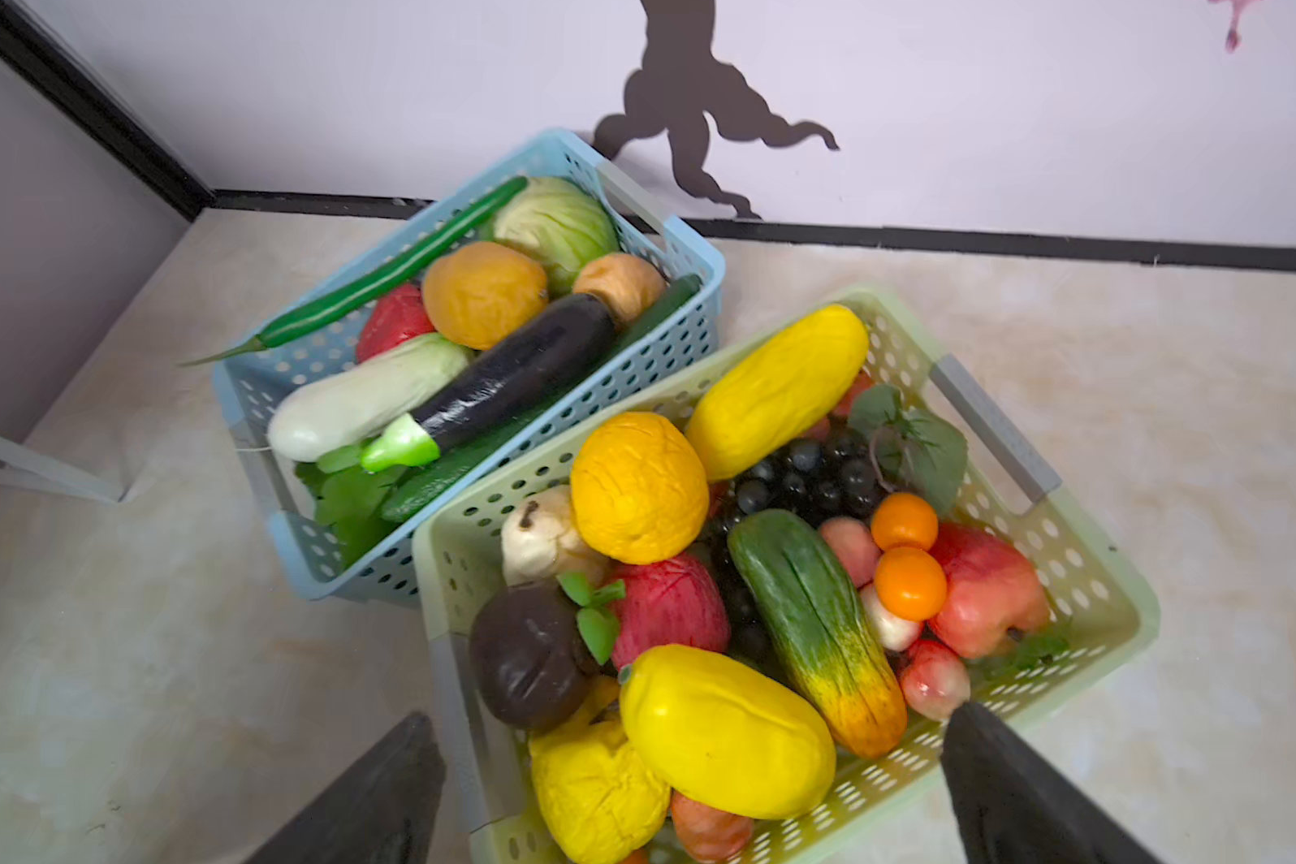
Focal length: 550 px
> Relative to the pale green basket at 1108,586, is steering to the left a move toward or away from it?
away from
> Sorting the image centre and the long thin green pepper at 390,273 by x descending, which comes first, the object or the centre?
the centre
